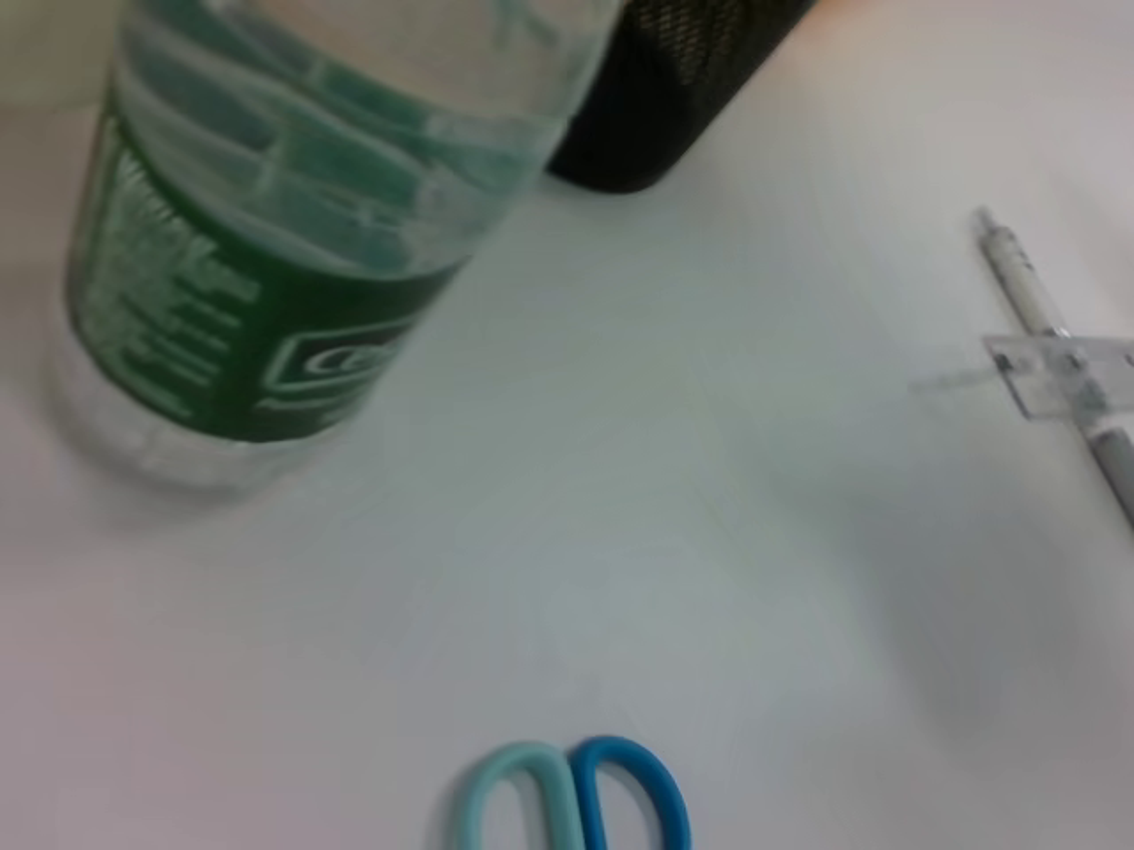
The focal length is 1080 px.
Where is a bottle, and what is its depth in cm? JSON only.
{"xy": [264, 231], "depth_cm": 14.3}
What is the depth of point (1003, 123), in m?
0.46
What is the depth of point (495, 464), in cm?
25.0
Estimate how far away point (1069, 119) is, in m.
0.50
